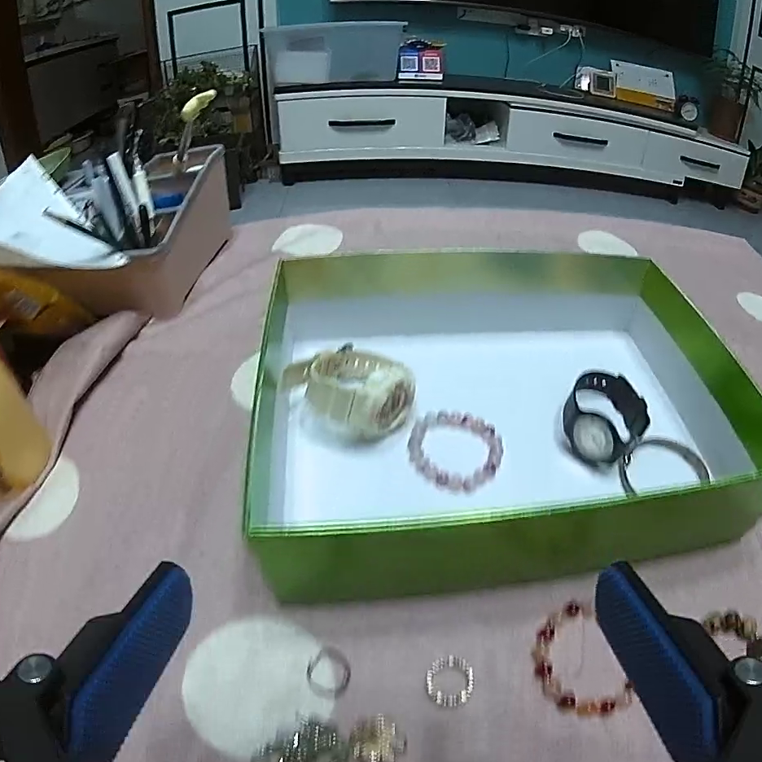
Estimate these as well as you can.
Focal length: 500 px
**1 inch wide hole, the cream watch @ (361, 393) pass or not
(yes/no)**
no

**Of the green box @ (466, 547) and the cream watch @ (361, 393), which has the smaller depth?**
the green box

